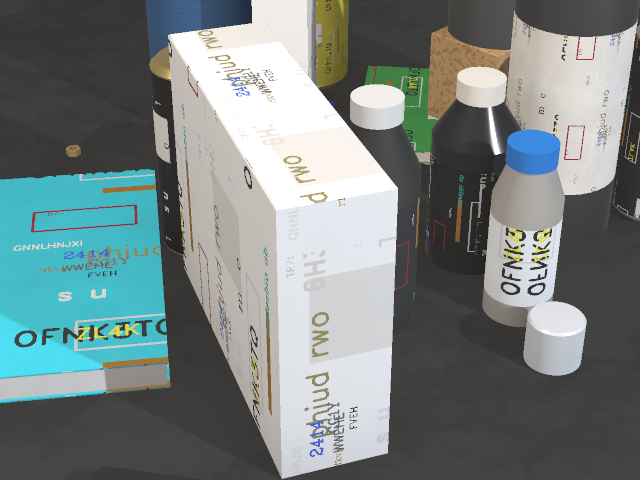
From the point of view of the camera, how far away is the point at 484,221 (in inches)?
30.55

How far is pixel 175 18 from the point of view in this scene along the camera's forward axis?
2.972 feet

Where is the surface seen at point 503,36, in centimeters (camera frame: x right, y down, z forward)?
(13.2, -14.7, 89.6)

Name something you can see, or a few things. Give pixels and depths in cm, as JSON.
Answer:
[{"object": "bottle", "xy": [467, 170], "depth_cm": 75.8}, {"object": "box", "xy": [286, 245], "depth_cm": 56.4}]

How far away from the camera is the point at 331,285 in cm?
58.5

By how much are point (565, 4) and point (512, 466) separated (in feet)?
0.907

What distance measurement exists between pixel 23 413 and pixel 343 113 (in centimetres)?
40.8

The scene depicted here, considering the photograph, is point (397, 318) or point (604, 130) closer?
point (397, 318)

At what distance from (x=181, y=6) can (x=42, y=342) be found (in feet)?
0.993

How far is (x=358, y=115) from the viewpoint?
678 mm

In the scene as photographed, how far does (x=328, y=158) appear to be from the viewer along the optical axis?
1.938 feet

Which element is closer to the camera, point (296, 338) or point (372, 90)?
point (296, 338)

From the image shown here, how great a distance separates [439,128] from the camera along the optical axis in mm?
767

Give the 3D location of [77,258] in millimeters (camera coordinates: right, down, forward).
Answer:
(-152, 12, 781)

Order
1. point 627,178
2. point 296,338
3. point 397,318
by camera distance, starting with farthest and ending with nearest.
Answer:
point 627,178, point 397,318, point 296,338

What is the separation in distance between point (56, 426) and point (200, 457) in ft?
0.275

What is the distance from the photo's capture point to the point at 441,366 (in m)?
0.718

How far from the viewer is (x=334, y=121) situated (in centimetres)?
62.3
